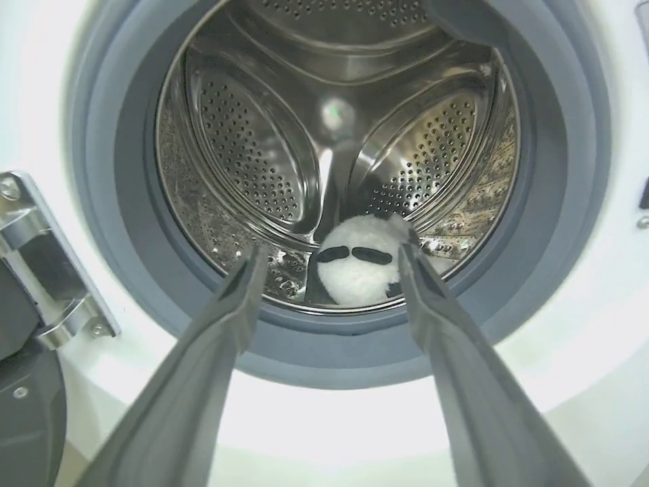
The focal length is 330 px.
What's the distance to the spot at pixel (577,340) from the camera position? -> 26 cm
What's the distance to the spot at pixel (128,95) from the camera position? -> 19 cm
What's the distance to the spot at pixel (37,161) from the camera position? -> 21 cm
